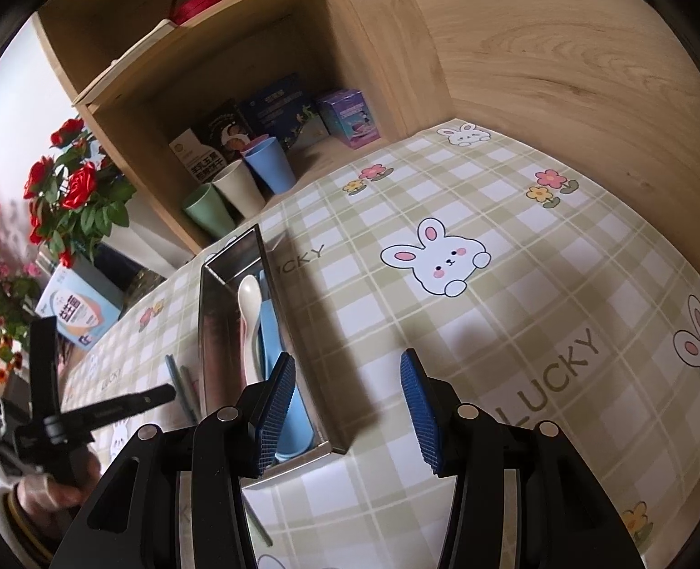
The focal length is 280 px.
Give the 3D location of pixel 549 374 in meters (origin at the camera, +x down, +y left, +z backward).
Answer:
(0.058, -0.131, -0.143)

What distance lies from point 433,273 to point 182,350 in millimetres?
310

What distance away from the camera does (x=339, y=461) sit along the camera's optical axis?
0.163 m

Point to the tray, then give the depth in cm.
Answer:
(209, 337), 24.9 cm

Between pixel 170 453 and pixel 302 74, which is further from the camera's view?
pixel 302 74

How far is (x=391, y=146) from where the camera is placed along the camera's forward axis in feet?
1.419

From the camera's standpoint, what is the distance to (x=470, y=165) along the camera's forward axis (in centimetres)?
31.7

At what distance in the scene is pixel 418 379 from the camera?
0.315ft

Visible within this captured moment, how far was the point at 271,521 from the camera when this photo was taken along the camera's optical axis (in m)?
0.144

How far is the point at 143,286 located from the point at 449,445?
0.777m

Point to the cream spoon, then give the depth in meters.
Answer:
[250,296], 0.273 meters

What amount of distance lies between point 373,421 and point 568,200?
0.936ft

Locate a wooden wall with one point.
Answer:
(577, 82)

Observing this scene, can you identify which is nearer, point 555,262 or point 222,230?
point 555,262

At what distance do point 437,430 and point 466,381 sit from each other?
110mm

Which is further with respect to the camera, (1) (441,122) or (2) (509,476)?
(1) (441,122)

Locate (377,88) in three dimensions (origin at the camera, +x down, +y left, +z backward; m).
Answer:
(-0.329, -0.048, -0.386)

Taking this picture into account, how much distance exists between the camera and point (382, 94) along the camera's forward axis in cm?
38.9

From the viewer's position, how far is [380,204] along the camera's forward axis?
33.2 centimetres

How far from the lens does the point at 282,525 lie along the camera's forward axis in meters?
0.140
